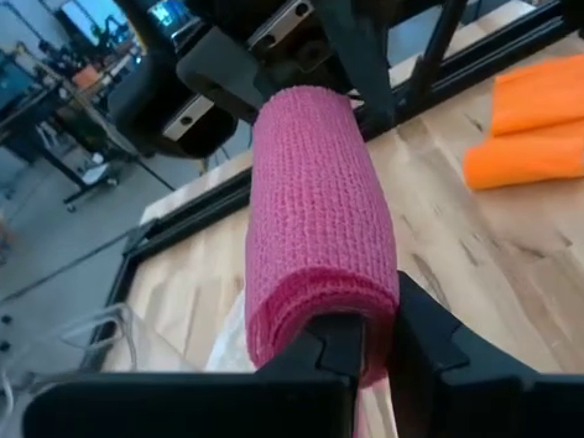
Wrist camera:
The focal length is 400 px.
| camera proximity the spot at pixel (x=342, y=192) vs the spot at pixel (x=191, y=218) | the spot at pixel (x=342, y=192) |
| straight-line distance the spot at pixel (x=26, y=330) to the spot at pixel (x=338, y=410) | 3328 millimeters |
| viewer distance to the spot at pixel (x=491, y=17) | 593 millimeters |
| the spot at pixel (x=103, y=225) vs the spot at pixel (x=338, y=410) farther | the spot at pixel (x=103, y=225) |
| the spot at pixel (x=474, y=71) depth value | 505 millimeters |
| viewer distance to the spot at pixel (x=26, y=330) | 2791 millimeters |
| the spot at pixel (x=491, y=17) / the spot at pixel (x=342, y=192) distance | 653 millimeters |
| the spot at pixel (x=103, y=225) distance from the spot at pixel (x=474, y=71) | 3369 millimeters |
